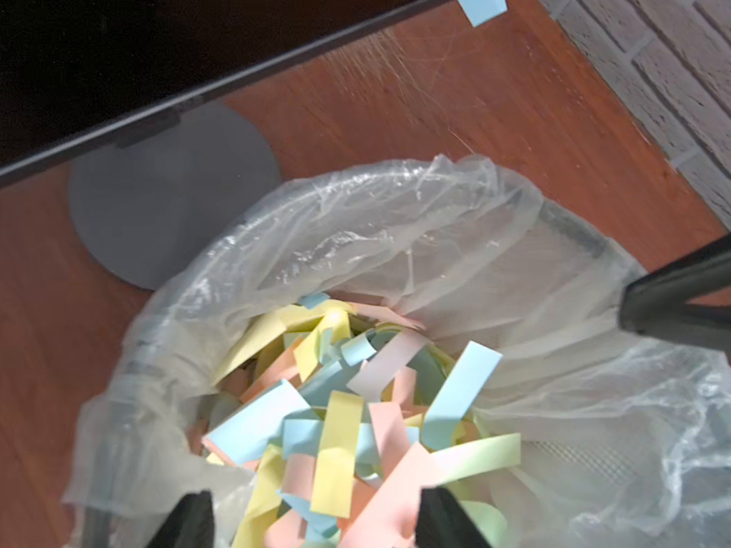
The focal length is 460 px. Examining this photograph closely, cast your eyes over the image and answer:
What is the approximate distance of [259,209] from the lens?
6.41 inches

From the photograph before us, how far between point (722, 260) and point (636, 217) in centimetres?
48.4

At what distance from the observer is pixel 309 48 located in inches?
11.26

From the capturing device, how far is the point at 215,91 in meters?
0.265

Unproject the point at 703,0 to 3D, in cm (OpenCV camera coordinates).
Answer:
(37.5, -29.0, 53.5)

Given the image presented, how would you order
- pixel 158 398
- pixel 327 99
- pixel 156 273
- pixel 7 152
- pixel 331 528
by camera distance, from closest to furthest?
pixel 158 398, pixel 7 152, pixel 331 528, pixel 156 273, pixel 327 99

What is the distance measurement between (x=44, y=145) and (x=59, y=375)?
0.207m

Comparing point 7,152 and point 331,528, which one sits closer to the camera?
point 7,152

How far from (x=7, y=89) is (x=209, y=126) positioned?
26.2cm

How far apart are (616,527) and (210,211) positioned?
1.163 ft

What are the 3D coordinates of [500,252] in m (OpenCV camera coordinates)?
(0.060, -0.010, 0.218)

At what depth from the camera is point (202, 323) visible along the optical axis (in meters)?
0.166

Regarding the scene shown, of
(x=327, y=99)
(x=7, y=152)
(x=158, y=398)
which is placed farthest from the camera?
(x=327, y=99)

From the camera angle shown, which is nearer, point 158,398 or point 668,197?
point 158,398

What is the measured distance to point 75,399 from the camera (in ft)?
1.145

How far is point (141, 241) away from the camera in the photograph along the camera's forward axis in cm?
38.8

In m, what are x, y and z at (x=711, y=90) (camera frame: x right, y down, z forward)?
(0.405, -0.206, 0.574)

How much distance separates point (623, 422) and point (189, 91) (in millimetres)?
270

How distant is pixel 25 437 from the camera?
1.093 feet

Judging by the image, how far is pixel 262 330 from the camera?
0.251 metres

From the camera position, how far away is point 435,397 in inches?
11.51

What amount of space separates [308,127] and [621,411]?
14.49 inches

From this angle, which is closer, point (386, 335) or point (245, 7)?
point (245, 7)
